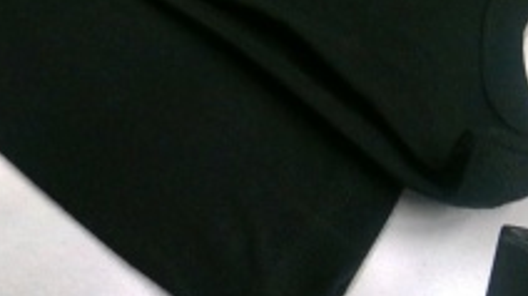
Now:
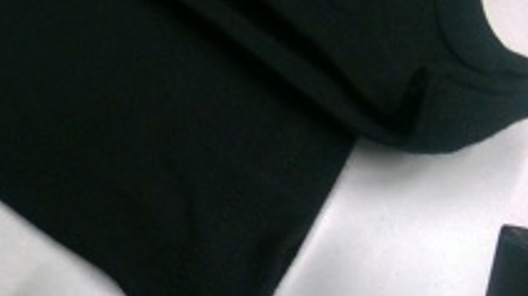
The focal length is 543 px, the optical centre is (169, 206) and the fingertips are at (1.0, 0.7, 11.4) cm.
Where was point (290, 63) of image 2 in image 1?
[344, 118]
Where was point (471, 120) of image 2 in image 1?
[512, 180]
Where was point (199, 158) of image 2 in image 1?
[260, 199]
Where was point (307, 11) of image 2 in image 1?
[362, 71]
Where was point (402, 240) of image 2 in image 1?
[442, 285]
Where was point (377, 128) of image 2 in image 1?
[423, 181]
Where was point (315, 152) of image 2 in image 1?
[364, 200]
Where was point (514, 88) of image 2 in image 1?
out of view
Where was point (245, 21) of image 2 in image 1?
[305, 77]
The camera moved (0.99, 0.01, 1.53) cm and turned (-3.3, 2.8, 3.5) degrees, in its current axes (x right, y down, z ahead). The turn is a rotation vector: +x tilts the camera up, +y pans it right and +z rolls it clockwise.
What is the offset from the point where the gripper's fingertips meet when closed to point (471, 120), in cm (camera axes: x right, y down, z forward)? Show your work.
Same point in image 1: (512, 180)
Lens distortion: small
With the camera's turn undone = (512, 180) rotated by (3.3, -2.8, -3.5) degrees = (475, 130)
Shift in y = 130 − 120 = 10 px
Pixels from centre = 130 − 206 = -76 px
Depth = (focal length × move down − pixels from centre × move ahead) ÷ shift = (543 × 0.01 − (-76) × 1.53) ÷ 10 = (5.43 − (-116.28)) ÷ 10 = 121.71 ÷ 10 = 12.2 cm
Right of the camera = (x − centre x) × depth ÷ focal length = (471 − 169) × 12.2 ÷ 543 = 6.8 cm
Down from the camera = (y − centre y) × depth ÷ focal length = (120 − 206) × 12.2 ÷ 543 = -1.9 cm
From the fingertips = (right, down, depth) − fingertips = (6.8, -1.9, 12.2) − (1.0, 0.7, 11.4) = (5.8, -2.6, 0.8) cm
Between the fingers? no
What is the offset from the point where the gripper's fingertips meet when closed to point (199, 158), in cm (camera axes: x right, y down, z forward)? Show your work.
Same point in image 1: (260, 199)
Lens distortion: small
With the camera's turn undone = (260, 199) rotated by (3.3, -2.8, -3.5) degrees = (232, 163)
Shift in x = 232 − 199 = 33 px
Pixels from centre = 232 − 169 = 63 px
Depth = (focal length × move right − pixels from centre × move ahead) ÷ shift = (543 × 0.99 − 63 × 1.53) ÷ 33 = (537.57 − 96.39) ÷ 33 = 441.18 ÷ 33 = 13.4 cm
Right of the camera = (x − centre x) × depth ÷ focal length = (199 − 169) × 13.4 ÷ 543 = 0.7 cm
Down from the camera = (y − centre y) × depth ÷ focal length = (158 − 206) × 13.4 ÷ 543 = -1.2 cm
From the fingertips = (right, down, depth) − fingertips = (0.7, -1.2, 13.4) − (1.0, 0.7, 11.4) = (-0.3, -1.9, 2.0) cm
Between the fingers? no
